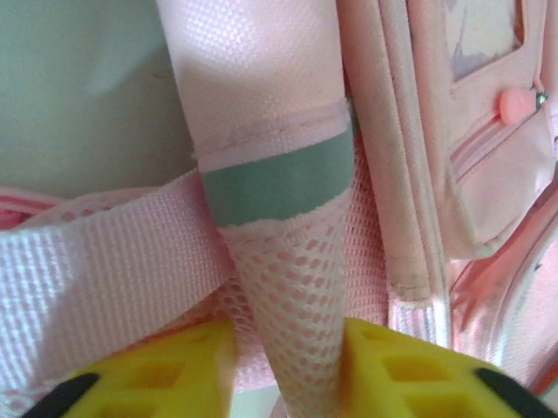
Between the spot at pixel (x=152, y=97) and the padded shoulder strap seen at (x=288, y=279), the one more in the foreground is the padded shoulder strap seen at (x=288, y=279).
